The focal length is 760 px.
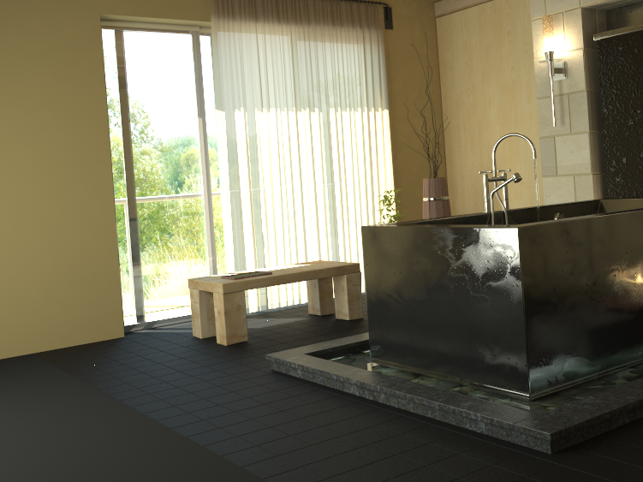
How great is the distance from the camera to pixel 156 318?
5.82 metres

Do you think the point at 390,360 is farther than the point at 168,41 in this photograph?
No

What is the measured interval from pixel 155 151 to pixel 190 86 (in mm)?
597

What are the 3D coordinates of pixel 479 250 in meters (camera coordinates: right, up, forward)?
(0.70, -0.04, 3.34)

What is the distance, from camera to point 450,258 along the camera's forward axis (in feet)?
11.5

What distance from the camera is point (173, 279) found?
232 inches

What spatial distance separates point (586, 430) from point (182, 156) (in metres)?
3.97

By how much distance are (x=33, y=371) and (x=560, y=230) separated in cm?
314

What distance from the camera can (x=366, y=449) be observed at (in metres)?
2.85

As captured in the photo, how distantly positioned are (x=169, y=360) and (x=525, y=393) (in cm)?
226

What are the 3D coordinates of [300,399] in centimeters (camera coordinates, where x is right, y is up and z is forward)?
(-10, -73, 357)

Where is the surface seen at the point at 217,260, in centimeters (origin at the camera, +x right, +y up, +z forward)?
(-83, -16, 613)

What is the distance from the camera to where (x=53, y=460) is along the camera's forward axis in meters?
2.99

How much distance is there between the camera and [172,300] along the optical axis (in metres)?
5.89

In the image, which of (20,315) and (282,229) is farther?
(282,229)

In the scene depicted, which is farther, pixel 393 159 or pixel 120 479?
pixel 393 159

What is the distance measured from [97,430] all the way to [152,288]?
2520mm

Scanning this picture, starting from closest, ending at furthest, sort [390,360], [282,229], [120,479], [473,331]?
1. [120,479]
2. [473,331]
3. [390,360]
4. [282,229]

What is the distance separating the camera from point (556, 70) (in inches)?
224

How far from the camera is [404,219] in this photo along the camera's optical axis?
6990 mm

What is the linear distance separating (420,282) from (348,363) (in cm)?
73

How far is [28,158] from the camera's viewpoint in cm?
509

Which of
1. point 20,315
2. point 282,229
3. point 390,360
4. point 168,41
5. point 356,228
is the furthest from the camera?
point 356,228
